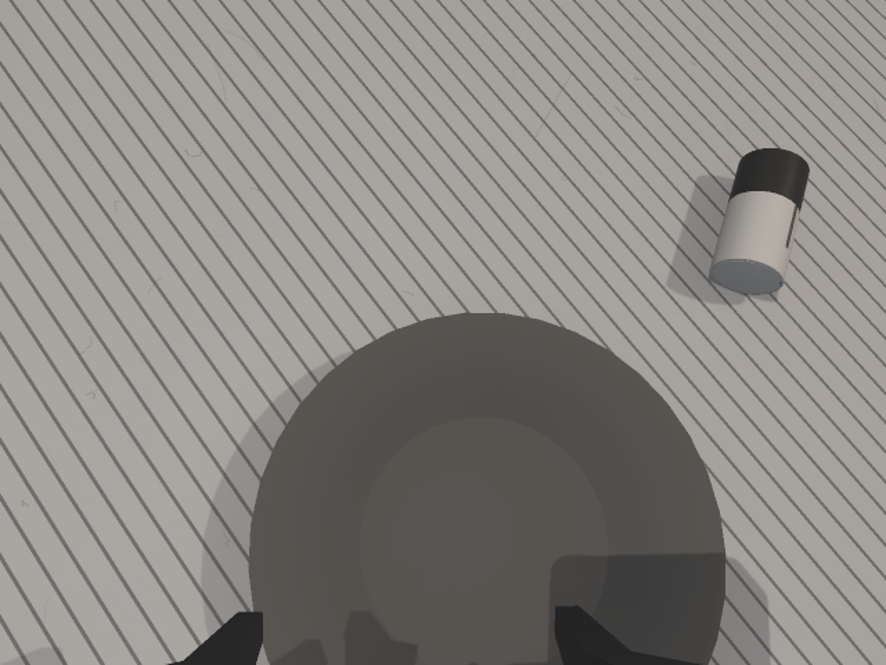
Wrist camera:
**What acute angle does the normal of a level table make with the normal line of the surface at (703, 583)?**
30°.

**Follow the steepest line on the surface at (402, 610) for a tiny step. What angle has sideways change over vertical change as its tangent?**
90°.

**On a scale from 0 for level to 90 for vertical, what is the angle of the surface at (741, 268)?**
90°.

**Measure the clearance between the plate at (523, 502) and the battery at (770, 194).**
5.7 cm.

